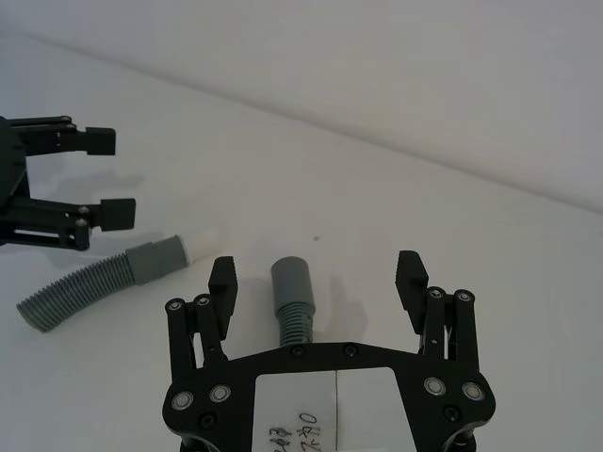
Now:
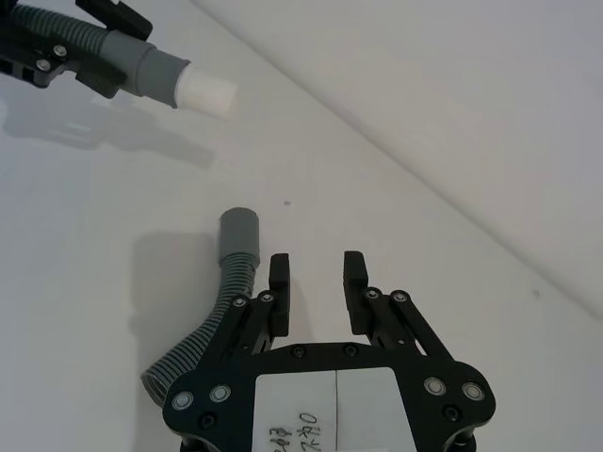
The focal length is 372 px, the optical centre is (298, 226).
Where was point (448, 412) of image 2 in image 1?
on the gripper
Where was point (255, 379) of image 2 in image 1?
on the gripper
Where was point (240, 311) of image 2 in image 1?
on the gripper
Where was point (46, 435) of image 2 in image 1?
out of view
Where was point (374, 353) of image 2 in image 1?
on the gripper
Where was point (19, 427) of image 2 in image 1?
out of view
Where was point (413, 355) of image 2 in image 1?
on the gripper
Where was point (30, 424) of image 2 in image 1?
out of view
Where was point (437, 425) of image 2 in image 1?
on the gripper
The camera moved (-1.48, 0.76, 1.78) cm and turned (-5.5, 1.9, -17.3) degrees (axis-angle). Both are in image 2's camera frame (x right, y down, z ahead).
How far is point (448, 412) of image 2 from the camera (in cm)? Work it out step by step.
Match in image 1: it moves with the camera, so can't triangulate
Estimated depth ≈ 10.6 cm
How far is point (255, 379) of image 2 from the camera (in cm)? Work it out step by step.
Match in image 1: it moves with the camera, so can't triangulate
Estimated depth ≈ 11.2 cm
